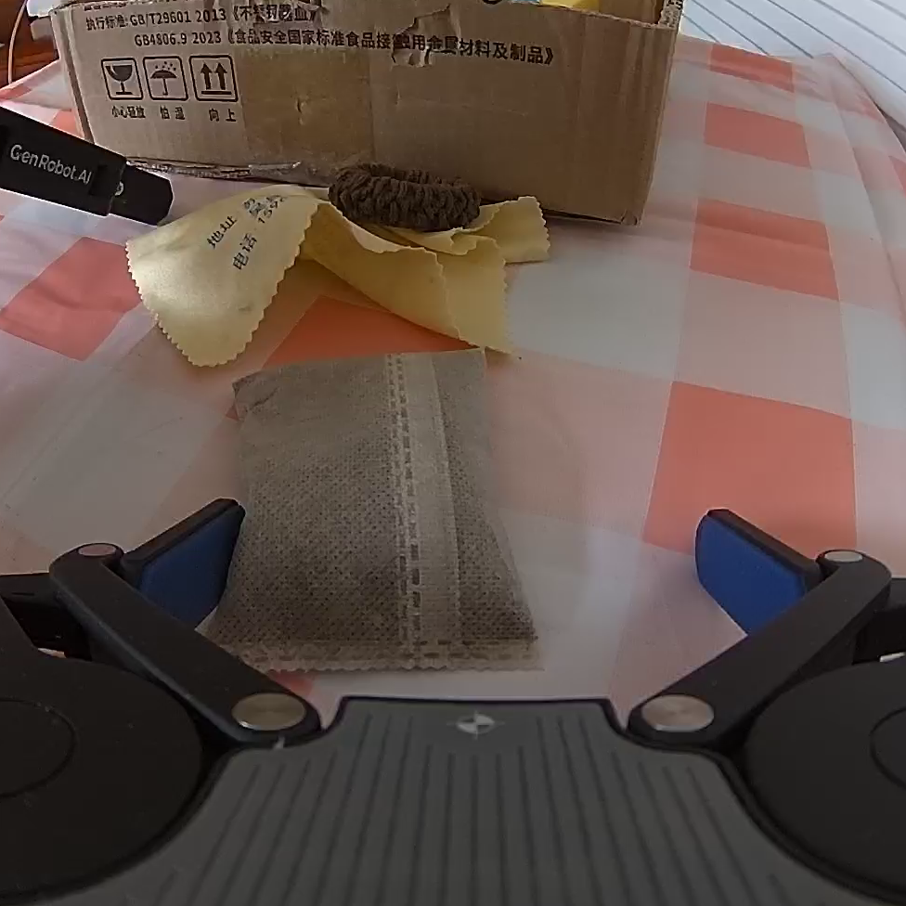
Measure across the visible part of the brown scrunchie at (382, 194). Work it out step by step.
Actual size ≈ 4.8 cm
Edge pixels: (330, 187), (478, 209)
Size in pixels = √((478 - 330)² + (209 - 187)²) = 150 px
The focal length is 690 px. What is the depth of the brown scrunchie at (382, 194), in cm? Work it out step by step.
Distance from the camera = focal length × actual size / size in pixels = 690 × 4.8 / 150 = 22.1 cm
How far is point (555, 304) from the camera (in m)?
0.215
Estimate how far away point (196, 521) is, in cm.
12.0
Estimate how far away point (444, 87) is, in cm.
21.8
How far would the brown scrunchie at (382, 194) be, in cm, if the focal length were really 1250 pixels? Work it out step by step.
Distance from the camera = focal length × actual size / size in pixels = 1250 × 4.8 / 150 = 40.0 cm
